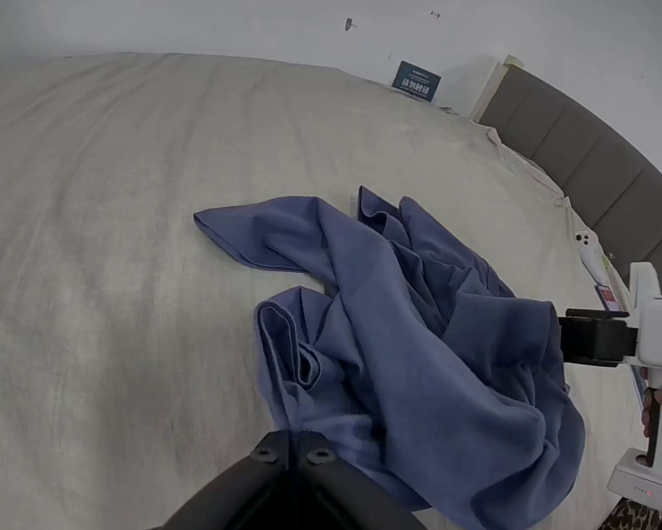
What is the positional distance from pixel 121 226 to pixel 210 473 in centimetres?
20.4

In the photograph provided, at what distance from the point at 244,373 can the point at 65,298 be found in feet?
0.463

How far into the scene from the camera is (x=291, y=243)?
0.248m

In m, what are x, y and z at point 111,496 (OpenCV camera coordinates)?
(-0.114, 0.121, 0.103)

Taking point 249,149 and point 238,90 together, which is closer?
point 249,149

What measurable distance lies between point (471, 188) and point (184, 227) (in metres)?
0.482

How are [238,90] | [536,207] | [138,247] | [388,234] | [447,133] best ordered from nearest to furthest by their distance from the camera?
[138,247] → [388,234] → [238,90] → [536,207] → [447,133]

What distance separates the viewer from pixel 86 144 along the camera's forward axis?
0.273 metres

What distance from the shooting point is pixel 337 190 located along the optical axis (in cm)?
35.5

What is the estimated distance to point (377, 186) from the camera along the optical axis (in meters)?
0.395

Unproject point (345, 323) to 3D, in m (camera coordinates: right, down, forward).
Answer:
(0.010, 0.038, 0.199)

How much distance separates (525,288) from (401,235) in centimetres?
22.3

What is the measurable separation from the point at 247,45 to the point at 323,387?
3.302 feet

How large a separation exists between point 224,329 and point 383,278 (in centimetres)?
11.3

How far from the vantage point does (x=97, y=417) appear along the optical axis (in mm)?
127

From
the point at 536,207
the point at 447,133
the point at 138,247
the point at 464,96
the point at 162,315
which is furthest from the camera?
the point at 464,96

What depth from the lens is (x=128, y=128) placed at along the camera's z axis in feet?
1.039

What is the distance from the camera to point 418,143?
57.6cm

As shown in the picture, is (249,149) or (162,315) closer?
(162,315)

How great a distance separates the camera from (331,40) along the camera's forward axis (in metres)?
0.844

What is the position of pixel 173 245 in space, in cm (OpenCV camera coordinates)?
(-12.5, -1.8, 22.6)

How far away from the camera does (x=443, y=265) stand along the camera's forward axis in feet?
0.880

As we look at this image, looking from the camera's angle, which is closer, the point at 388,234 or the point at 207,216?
the point at 207,216
